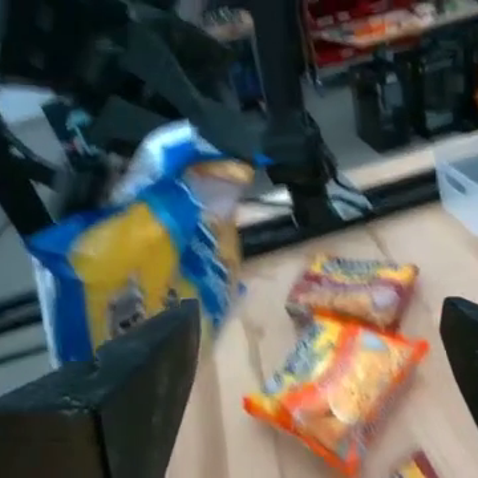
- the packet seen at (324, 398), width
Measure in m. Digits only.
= 0.101
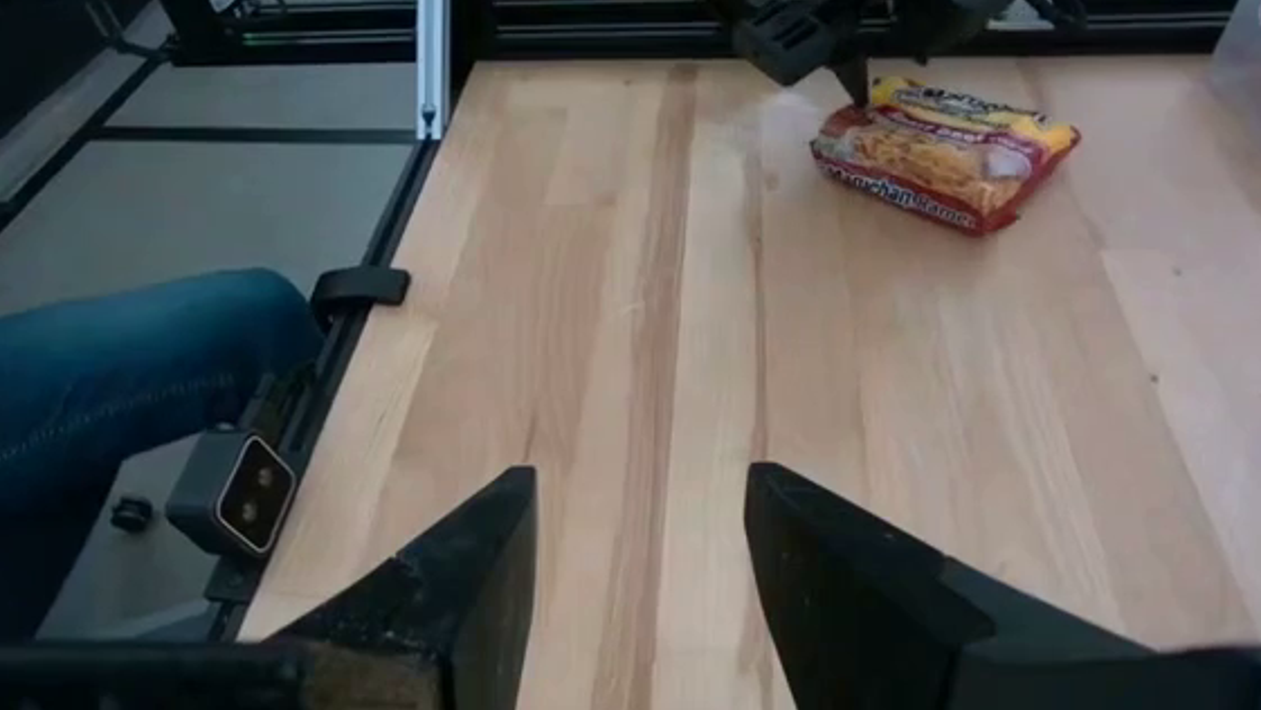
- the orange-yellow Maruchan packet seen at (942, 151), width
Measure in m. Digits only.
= 0.124
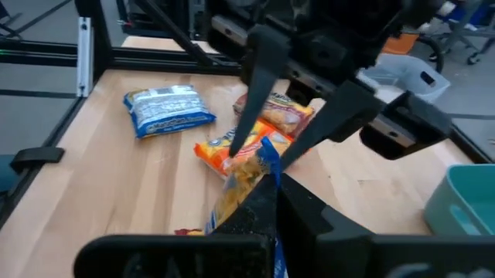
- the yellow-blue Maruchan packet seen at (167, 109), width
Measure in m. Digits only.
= 0.122
